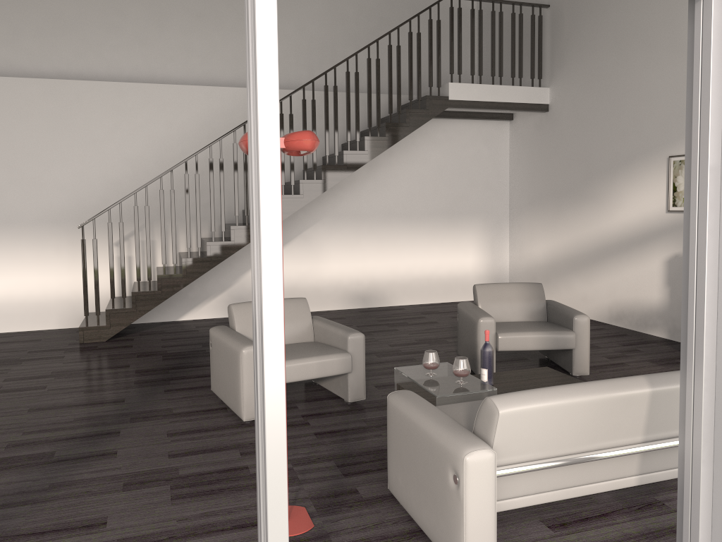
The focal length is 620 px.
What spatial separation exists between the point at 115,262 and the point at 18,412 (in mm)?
3459

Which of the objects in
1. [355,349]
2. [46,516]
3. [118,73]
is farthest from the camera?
[118,73]

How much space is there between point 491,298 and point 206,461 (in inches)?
121

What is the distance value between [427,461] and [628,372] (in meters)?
3.37

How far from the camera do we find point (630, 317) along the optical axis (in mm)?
7134

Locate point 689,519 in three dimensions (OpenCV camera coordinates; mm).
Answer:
(1184, 984, 2254)

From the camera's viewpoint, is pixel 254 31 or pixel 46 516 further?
pixel 46 516

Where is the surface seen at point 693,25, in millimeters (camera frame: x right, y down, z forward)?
(1186, -788, 2230)

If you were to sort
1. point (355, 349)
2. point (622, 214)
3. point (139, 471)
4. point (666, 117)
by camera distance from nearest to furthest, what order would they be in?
point (139, 471) → point (355, 349) → point (666, 117) → point (622, 214)

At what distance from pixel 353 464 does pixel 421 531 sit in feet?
2.62

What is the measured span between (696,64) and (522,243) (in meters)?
7.16

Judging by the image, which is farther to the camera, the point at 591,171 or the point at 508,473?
the point at 591,171

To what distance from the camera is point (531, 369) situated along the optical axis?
180 inches

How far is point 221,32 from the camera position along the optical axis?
353 inches

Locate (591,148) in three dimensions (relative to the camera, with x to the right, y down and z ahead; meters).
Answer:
(2.83, -1.20, 7.66)

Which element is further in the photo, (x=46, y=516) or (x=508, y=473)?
(x=46, y=516)

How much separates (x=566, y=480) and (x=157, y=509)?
6.33ft

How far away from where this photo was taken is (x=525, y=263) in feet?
29.9

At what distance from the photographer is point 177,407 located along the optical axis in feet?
15.0

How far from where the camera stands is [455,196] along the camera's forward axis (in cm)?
920

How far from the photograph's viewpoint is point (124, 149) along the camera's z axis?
7.73 metres

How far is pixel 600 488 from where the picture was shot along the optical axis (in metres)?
2.73

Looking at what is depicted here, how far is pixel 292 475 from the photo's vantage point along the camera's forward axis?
11.2ft
